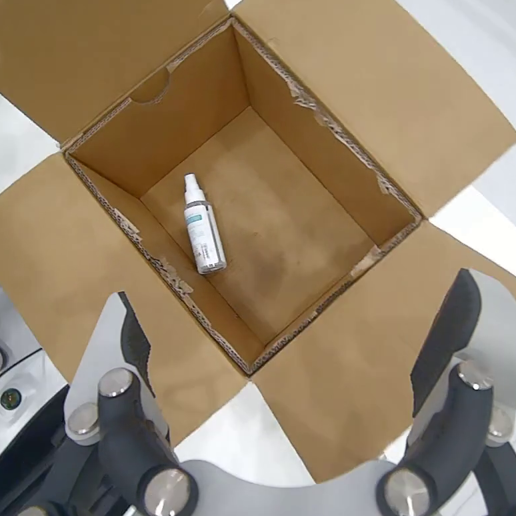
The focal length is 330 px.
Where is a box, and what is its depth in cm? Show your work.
Position in the image: (313, 74)
Endpoints: (49, 355), (405, 12)
Apparent size = √((405 − 49)² + (355 − 12)²) = 494 px
Real size ≈ 47.7 cm
Depth = focal length × real size / apparent size = 330 × 47.7 / 494 = 31.9 cm
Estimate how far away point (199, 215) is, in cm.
43.3
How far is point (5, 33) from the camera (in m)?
0.232
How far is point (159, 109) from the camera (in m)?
0.371
